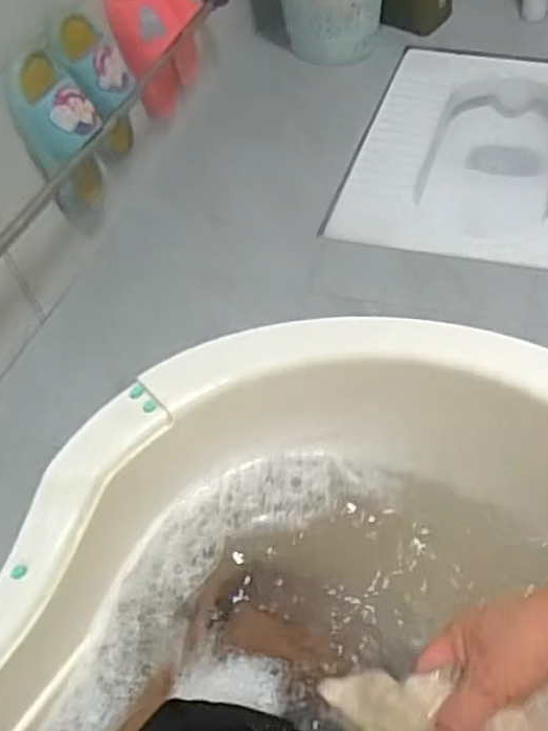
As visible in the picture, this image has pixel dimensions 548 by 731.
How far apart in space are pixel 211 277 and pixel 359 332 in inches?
16.89

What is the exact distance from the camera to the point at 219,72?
1.240 metres

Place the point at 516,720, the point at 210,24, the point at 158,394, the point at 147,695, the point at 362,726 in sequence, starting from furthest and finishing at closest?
1. the point at 210,24
2. the point at 158,394
3. the point at 147,695
4. the point at 362,726
5. the point at 516,720

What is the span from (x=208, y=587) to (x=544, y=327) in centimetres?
54.4

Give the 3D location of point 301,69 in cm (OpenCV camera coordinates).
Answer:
(5.5, -53.7, 134.0)

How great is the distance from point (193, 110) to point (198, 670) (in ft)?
2.876

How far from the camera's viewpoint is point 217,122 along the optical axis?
1174 millimetres

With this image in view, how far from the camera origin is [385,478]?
64.8cm

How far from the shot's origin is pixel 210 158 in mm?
1137

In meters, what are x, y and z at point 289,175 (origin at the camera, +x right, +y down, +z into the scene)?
(0.029, -0.300, 1.167)

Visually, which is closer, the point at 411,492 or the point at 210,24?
the point at 411,492

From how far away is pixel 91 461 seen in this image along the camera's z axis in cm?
59.1

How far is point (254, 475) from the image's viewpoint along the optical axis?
0.644 m

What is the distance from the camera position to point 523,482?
598mm

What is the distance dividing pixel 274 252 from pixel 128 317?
0.216 m

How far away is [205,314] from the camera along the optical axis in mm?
983

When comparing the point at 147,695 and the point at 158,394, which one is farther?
the point at 158,394

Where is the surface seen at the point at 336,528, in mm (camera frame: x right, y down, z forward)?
(53, 135, 604)

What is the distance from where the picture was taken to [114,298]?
977mm

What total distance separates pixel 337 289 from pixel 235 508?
440 millimetres

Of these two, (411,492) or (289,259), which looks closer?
(411,492)

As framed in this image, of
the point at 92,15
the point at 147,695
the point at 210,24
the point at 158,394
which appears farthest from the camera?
the point at 210,24

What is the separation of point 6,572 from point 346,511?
0.251 m
